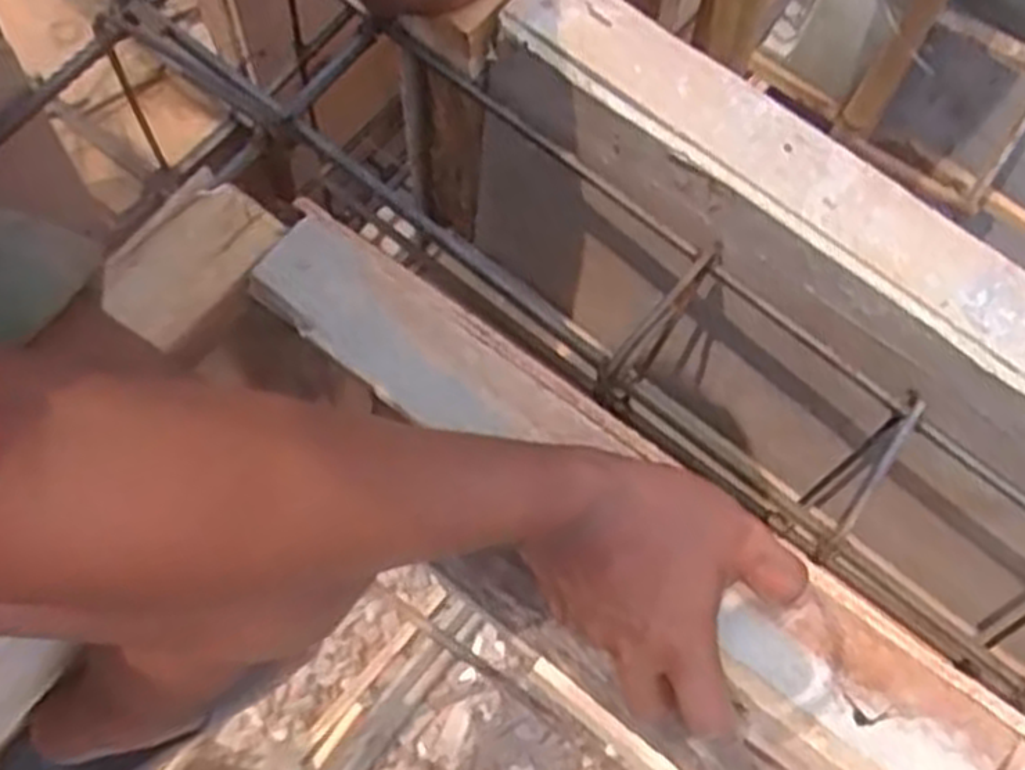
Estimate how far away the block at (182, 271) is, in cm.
56.4
